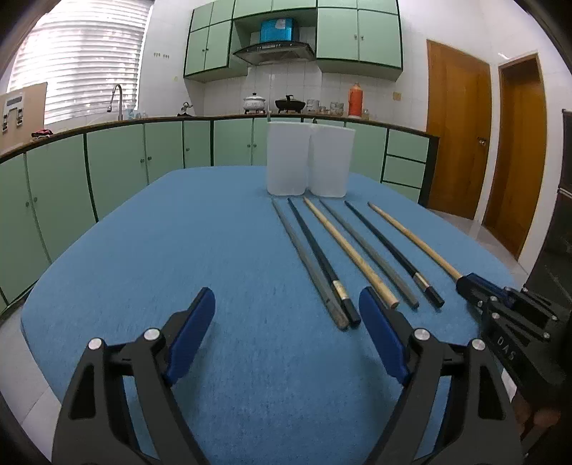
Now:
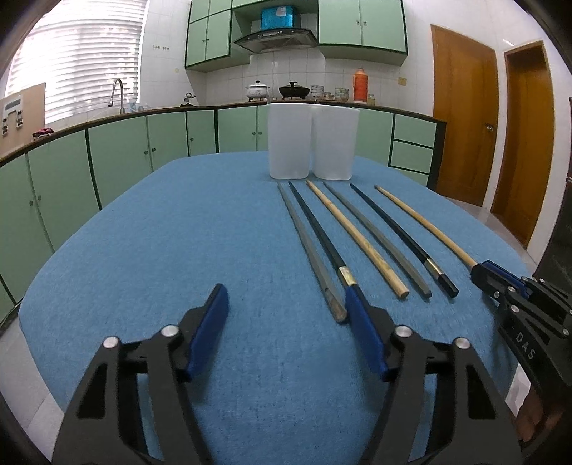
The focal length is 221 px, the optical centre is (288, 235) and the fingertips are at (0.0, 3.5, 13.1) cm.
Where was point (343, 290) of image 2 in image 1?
[337, 302]
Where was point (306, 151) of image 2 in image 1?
[303, 169]
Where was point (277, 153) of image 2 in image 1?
[275, 170]
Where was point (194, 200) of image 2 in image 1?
[194, 214]
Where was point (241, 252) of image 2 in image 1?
[244, 266]
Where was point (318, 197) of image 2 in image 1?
[314, 214]
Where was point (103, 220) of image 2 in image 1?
[101, 230]
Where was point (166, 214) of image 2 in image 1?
[167, 226]
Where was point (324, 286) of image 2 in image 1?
[326, 298]
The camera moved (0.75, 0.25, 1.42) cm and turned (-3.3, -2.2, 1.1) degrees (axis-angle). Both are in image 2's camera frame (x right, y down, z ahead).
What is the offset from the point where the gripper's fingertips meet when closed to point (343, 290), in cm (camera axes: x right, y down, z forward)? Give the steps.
Match in image 1: (337, 302)
Lens distortion: small
Corrected for the turn = (337, 302) rotated by (3.3, 2.2, -1.1) degrees = (346, 288)
Shift in x = 346 - 343 = 3 px, too small to triangulate
Estimated depth ≈ 13.1 cm
Right of the camera ≈ 3.5 cm
Down from the camera ≈ 3.4 cm
From the fingertips = (right, down, depth) - fingertips = (3.5, 3.4, 13.1) - (0.0, 3.5, 13.1) = (3.5, -0.1, 0.0) cm
Is that point where the fingertips would close? maybe
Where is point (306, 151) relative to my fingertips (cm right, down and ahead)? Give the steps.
Match in image 1: (303, 169)
Lens distortion: small
Corrected for the turn = (303, 169) rotated by (3.3, 2.2, -1.1) degrees = (311, 154)
Shift in x = 311 - 306 = 5 px, too small to triangulate
Estimated depth ≈ 32.8 cm
Right of the camera ≈ 2.8 cm
Down from the camera ≈ -13.2 cm
From the fingertips = (right, down, depth) - fingertips = (2.8, -13.2, 32.8) - (0.0, 3.5, 13.1) = (2.8, -16.7, 19.7) cm
Is that point where the fingertips would close? no
